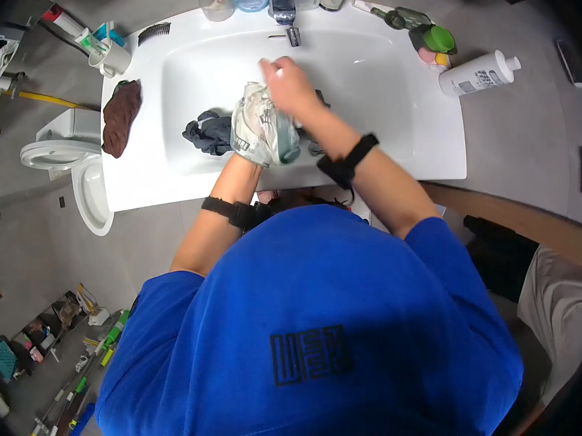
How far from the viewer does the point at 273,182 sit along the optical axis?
0.46 meters

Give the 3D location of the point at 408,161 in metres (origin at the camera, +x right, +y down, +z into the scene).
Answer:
(0.296, -0.142, 0.493)

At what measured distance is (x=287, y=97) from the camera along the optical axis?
0.28 metres

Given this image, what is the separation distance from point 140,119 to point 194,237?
1.224 ft

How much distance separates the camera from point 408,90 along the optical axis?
451mm

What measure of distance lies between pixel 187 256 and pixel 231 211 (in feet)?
0.30

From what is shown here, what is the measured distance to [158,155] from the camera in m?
0.45

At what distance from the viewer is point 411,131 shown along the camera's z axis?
1.567 ft

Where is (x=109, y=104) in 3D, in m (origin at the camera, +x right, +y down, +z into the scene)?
(-0.427, -0.276, 0.346)

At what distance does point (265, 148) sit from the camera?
334 millimetres

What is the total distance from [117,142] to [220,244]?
0.39m

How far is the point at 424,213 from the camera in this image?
26.4cm

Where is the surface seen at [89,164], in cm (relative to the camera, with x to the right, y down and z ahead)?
(-118.8, -32.8, 89.0)

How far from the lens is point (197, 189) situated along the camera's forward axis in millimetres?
487

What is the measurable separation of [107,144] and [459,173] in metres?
0.93

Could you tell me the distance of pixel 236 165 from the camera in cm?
32.6
